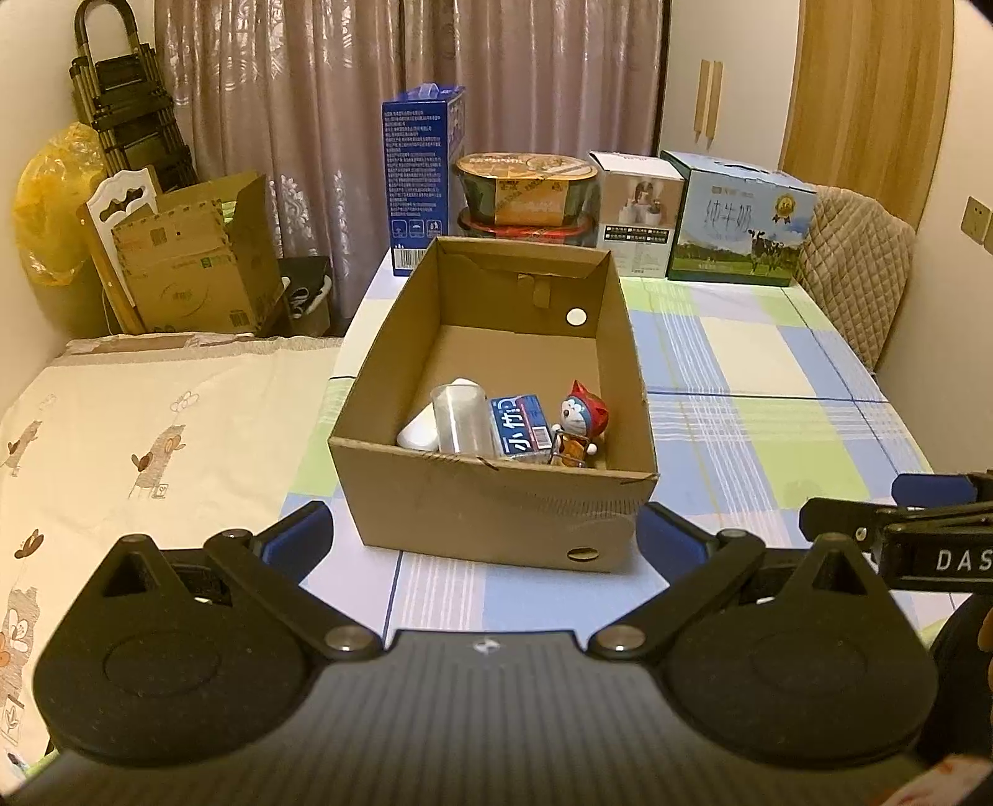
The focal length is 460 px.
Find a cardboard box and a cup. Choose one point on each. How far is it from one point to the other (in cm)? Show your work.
Cardboard box: pixel (481, 312), depth ~ 58.9 cm
Cup: pixel (460, 407), depth ~ 45.6 cm
Gap in the image plane ~ 11.9 cm
Depth gap = 58.9 - 45.6 = 13.3 cm
Straight-line distance = sqrt(gap in the image plane**2 + depth gap**2) = sqrt(11.9**2 + 13.3**2) = 17.8 cm
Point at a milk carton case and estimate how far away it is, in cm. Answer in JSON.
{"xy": [746, 216], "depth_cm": 64.0}
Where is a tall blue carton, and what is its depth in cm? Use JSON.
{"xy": [426, 118], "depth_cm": 53.7}
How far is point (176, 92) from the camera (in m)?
1.257
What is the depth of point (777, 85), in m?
0.645
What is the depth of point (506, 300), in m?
0.569
